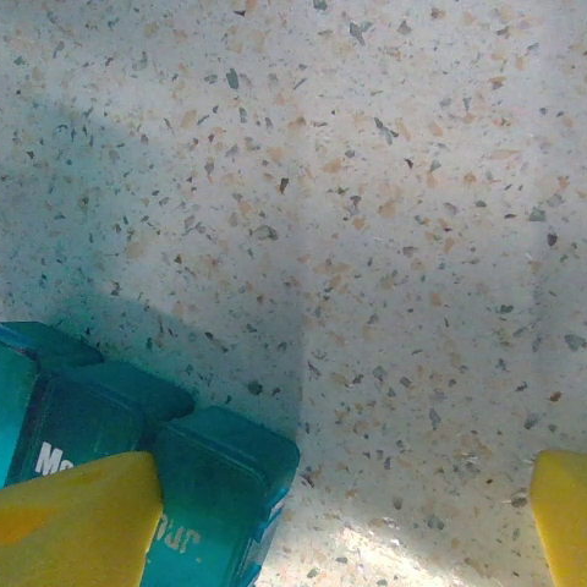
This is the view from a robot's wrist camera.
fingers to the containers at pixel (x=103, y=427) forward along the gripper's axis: 0.010 m.
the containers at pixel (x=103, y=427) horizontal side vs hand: Left.
